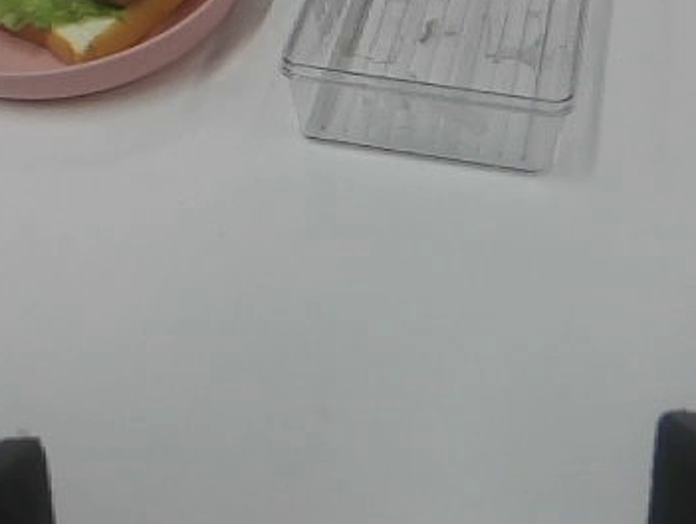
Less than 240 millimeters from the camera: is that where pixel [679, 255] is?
no
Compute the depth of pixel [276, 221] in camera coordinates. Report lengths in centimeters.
Around 45.3 centimeters.
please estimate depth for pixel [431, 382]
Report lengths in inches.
The depth is 15.7 inches.
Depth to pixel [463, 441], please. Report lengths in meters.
It's about 0.383 meters away.
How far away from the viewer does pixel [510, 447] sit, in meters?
Looks like 0.381 meters.
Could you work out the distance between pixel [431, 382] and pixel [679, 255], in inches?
Best guess: 5.0 inches.
